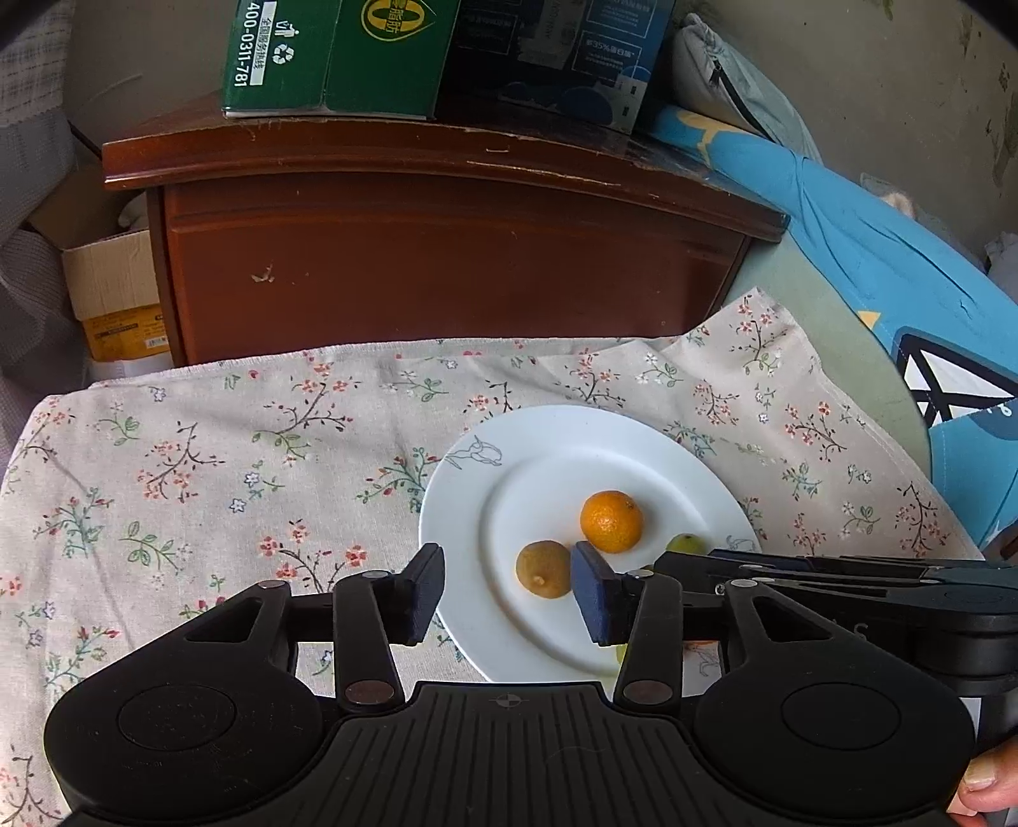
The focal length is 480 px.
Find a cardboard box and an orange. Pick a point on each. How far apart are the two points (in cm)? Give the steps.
Cardboard box: at (578, 58), depth ≈ 36.8 cm
Orange: at (609, 518), depth ≈ 23.6 cm
Offset across the image ≈ 43.1 cm
Depth offset = 36.8 - 23.6 = 13.2 cm
Distance = √(offset across the image² + depth offset²) = √(43.1² + 13.2²) = 45.1 cm
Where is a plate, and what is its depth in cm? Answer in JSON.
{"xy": [514, 483], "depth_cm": 26.4}
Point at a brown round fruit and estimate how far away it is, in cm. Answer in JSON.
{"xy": [542, 563], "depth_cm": 21.7}
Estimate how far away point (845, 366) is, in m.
0.300
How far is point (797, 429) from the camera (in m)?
0.338
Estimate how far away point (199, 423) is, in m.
0.240
